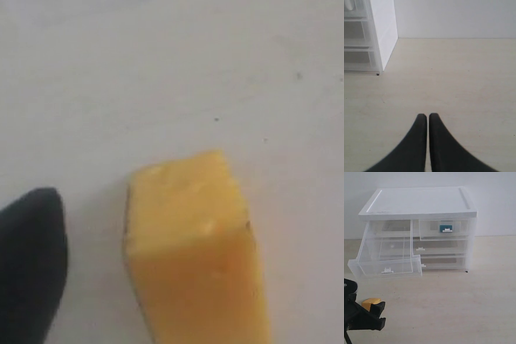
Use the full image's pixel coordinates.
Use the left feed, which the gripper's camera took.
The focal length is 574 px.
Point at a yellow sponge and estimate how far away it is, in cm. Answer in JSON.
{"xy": [193, 262], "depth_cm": 15.2}
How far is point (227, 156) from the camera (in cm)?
22.2
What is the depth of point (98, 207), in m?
0.213
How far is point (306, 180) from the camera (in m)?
0.212
